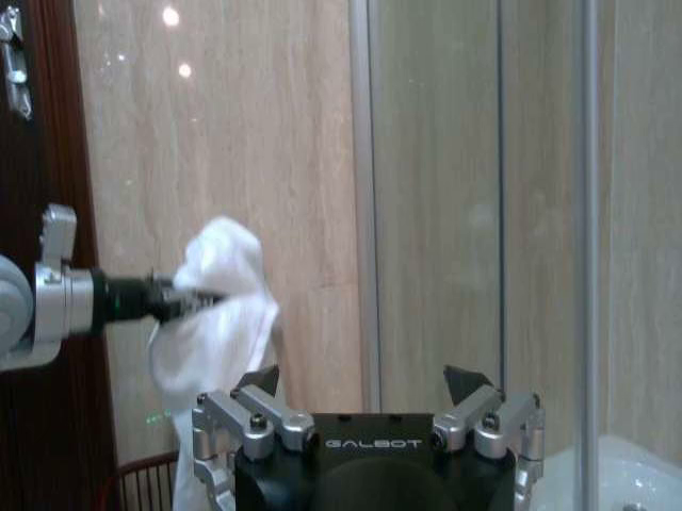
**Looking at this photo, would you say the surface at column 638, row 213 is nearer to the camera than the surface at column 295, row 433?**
no

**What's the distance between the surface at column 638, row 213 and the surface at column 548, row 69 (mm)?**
about 856 mm

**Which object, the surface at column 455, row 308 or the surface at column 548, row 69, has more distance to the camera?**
the surface at column 455, row 308

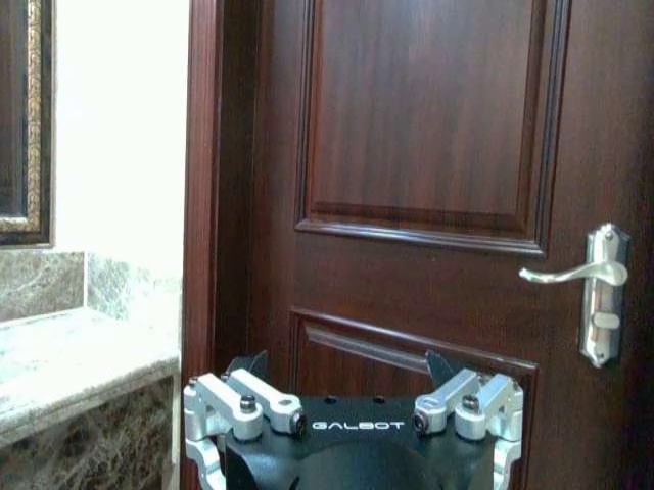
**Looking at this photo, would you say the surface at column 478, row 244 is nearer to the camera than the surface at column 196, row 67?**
yes

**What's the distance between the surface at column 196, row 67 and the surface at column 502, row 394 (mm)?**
about 659 mm

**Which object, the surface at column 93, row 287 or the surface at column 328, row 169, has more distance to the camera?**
the surface at column 93, row 287

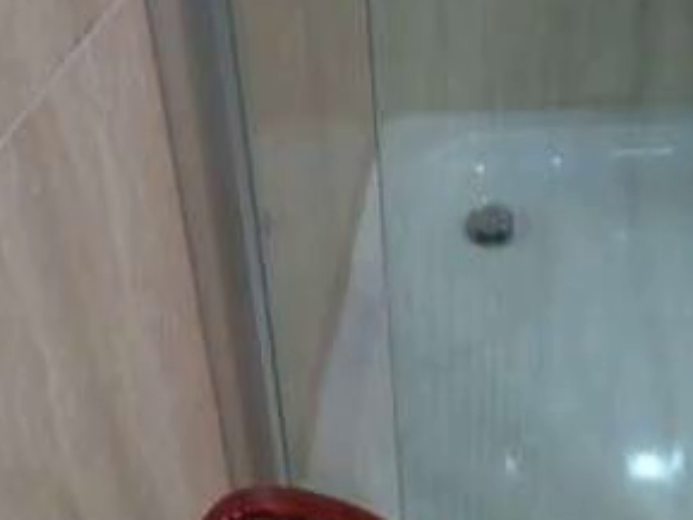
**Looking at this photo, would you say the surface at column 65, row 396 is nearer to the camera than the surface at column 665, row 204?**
yes

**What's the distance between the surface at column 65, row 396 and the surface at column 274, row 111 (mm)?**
about 205 mm

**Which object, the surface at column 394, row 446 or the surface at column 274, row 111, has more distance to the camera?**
the surface at column 394, row 446

